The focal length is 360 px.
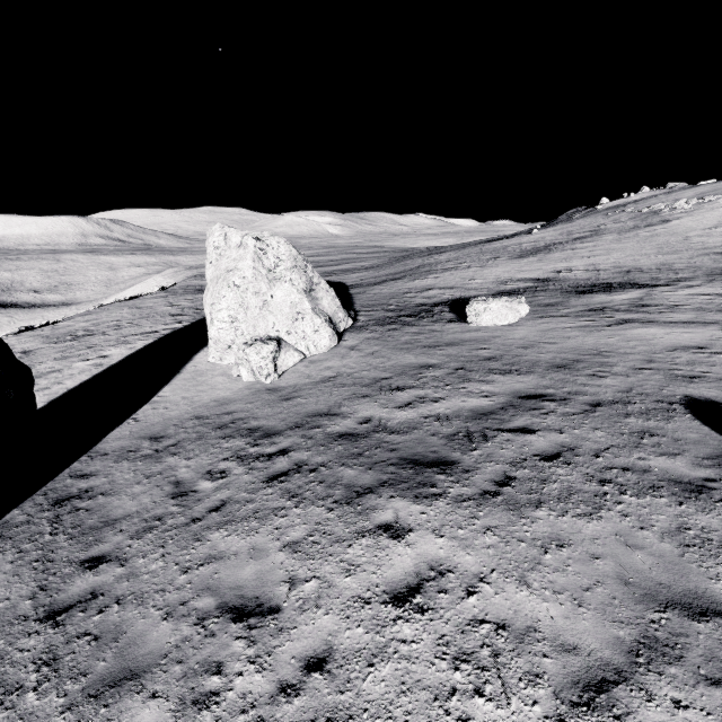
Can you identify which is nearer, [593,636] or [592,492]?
[593,636]

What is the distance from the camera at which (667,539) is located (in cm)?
529

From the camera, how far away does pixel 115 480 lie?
9766 mm

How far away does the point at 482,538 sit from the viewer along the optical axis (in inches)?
220

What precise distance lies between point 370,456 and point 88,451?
971 cm

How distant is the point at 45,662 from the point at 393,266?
156 ft

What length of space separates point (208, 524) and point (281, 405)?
5.17 meters

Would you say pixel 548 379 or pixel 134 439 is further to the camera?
pixel 134 439

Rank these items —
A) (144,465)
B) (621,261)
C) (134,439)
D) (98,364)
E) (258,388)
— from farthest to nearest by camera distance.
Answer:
1. (621,261)
2. (98,364)
3. (258,388)
4. (134,439)
5. (144,465)

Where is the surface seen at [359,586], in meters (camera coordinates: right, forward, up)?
(-0.02, 5.27, -3.29)

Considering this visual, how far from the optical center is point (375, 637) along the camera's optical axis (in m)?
4.63

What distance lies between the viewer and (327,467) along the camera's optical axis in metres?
8.07

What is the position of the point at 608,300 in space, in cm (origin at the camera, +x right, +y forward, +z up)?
(1259, 1836, 307)

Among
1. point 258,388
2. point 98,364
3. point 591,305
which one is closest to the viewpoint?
point 258,388

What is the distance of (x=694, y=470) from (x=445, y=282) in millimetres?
24303

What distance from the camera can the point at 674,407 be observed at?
28.2 ft

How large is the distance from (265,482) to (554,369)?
30.0ft

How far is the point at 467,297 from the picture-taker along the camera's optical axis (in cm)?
2339

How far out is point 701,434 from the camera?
7531mm

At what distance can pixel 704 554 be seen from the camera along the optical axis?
5.02m

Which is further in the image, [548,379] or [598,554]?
[548,379]

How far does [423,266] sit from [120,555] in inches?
1528

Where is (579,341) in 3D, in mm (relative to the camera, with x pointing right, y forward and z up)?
(8149, 13477, 737)
